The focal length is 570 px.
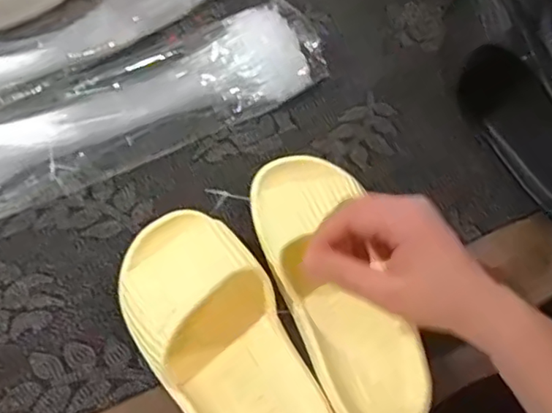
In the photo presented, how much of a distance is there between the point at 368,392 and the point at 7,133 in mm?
396

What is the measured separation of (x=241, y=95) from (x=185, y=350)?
27.4cm

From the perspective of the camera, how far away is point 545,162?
1.574 ft

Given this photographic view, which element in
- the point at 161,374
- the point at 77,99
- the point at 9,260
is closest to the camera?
the point at 161,374

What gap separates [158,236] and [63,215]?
10.4 centimetres

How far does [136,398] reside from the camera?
1.516 ft

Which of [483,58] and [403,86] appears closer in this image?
[483,58]

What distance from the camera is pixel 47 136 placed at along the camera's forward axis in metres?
0.571

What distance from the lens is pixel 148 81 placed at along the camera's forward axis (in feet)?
1.980

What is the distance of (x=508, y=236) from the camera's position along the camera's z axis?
493 millimetres

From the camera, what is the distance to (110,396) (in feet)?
1.513

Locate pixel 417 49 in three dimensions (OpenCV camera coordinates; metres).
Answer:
(0.160, -0.178, 0.620)

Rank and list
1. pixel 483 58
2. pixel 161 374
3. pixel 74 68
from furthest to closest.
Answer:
pixel 74 68
pixel 483 58
pixel 161 374

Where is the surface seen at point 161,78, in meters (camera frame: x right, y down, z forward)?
(-0.113, -0.132, 0.604)

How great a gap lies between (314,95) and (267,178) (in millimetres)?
144

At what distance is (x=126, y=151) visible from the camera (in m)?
0.563

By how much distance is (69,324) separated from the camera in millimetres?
490

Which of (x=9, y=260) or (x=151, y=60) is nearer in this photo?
(x=9, y=260)

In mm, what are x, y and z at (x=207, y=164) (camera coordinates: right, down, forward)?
(-63, -42, 571)

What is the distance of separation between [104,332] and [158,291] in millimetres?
59

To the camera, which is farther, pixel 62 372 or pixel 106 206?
pixel 106 206

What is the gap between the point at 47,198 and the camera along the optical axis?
0.558 meters

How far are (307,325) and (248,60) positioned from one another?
0.938 feet
